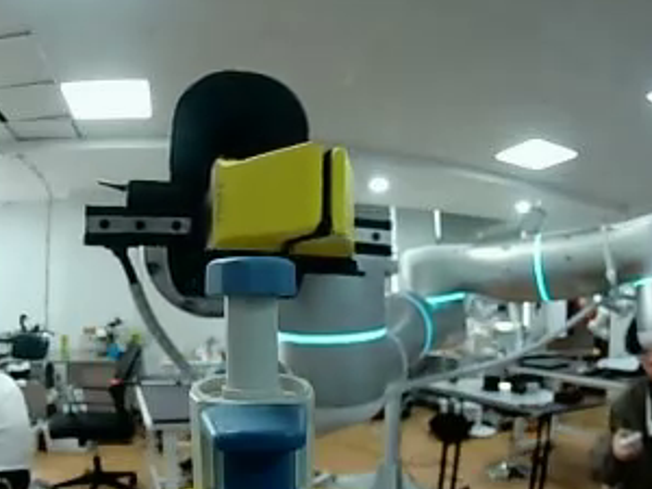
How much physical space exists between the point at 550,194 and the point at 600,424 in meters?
2.707

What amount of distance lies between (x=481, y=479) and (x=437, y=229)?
12.647 ft

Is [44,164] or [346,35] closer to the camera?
[346,35]

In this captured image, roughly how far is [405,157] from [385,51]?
192.9 centimetres

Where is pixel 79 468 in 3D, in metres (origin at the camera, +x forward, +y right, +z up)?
(2.662, -1.737, -1.569)

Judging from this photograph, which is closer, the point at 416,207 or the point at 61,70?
the point at 61,70

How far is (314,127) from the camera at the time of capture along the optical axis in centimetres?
375.5

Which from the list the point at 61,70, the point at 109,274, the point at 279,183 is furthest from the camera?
the point at 109,274

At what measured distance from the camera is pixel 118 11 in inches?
76.64

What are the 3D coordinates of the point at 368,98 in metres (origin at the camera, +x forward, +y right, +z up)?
(3.227, 0.328, 1.055)

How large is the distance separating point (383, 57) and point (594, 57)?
1.321 m

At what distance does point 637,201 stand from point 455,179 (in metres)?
2.978

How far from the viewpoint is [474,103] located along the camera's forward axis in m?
3.214

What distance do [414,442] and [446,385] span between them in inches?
58.26

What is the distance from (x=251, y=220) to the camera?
12.2 centimetres

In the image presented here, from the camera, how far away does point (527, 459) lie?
10.149 feet

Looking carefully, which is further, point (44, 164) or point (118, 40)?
point (44, 164)

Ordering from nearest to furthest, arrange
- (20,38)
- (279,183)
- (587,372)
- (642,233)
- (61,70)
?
(279,183), (642,233), (20,38), (61,70), (587,372)

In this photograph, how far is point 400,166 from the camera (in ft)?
14.560

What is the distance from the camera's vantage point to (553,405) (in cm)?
197.4

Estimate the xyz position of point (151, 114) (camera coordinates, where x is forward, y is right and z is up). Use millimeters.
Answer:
(3183, -1254, 1013)

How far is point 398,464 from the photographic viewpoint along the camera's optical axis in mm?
2430

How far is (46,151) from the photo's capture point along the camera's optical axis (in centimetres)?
334.2
